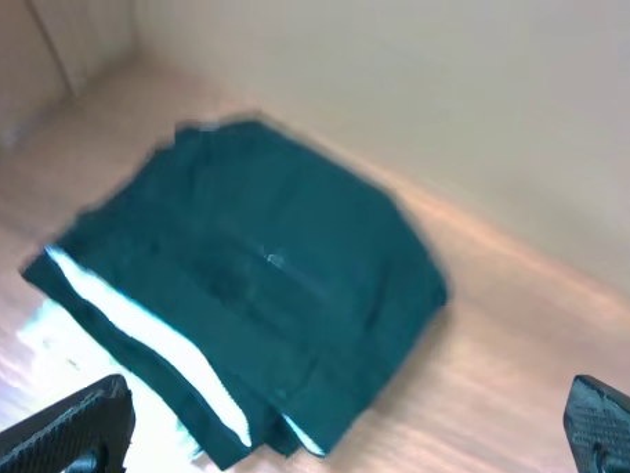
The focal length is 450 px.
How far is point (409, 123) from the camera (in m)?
0.466
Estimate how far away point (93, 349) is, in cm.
34.5
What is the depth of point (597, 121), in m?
0.363
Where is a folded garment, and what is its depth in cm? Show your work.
Location: (257, 293)
Edge pixels: (150, 387), (355, 175)
Apparent span = √((355 − 150)² + (387 − 175)²) = 295 px
True span ≈ 25.9 cm
Depth = focal length × true span ÷ apparent span = 450 × 25.9 ÷ 295 = 39.5 cm
